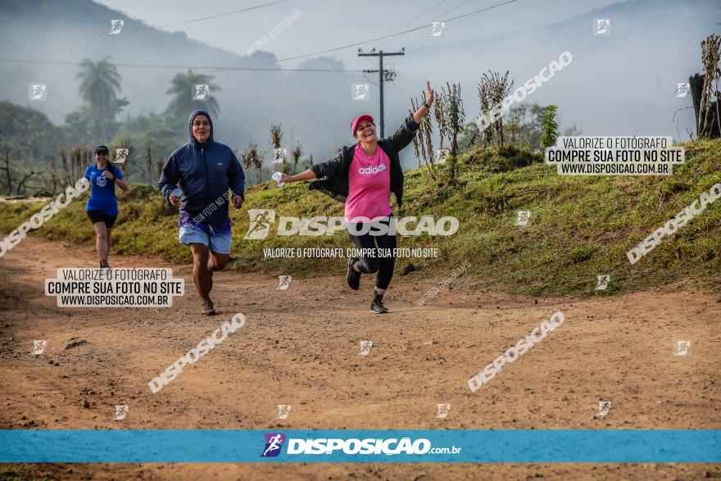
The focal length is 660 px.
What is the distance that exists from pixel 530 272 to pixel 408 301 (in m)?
1.77

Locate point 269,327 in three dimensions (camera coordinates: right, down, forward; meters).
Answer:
(-0.97, 0.93, 7.03)

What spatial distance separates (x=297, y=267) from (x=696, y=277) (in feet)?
21.1

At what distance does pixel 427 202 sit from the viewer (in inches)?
516

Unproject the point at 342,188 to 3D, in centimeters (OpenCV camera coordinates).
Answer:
(-20, -59, 748)

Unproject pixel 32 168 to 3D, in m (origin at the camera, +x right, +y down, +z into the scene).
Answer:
(-32.08, -7.05, 64.12)

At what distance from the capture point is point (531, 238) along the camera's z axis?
33.3 feet

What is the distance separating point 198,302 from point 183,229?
5.48 ft

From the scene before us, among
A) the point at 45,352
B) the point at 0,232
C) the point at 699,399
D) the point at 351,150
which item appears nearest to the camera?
the point at 699,399

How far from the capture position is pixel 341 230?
43.2 ft

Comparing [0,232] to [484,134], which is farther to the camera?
[0,232]

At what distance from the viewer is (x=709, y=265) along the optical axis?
768 cm

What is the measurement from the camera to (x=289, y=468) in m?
3.46

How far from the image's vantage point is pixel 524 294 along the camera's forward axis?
8.34 metres

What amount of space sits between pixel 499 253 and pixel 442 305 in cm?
225

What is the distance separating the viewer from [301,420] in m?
4.11

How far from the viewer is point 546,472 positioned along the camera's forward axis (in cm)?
330

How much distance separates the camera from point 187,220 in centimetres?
766

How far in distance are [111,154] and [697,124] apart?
4373 centimetres

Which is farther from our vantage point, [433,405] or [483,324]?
[483,324]

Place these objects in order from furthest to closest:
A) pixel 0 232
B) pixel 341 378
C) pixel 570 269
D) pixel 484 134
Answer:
pixel 0 232, pixel 484 134, pixel 570 269, pixel 341 378

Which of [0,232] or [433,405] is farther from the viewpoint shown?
[0,232]

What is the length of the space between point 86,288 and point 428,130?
332 inches
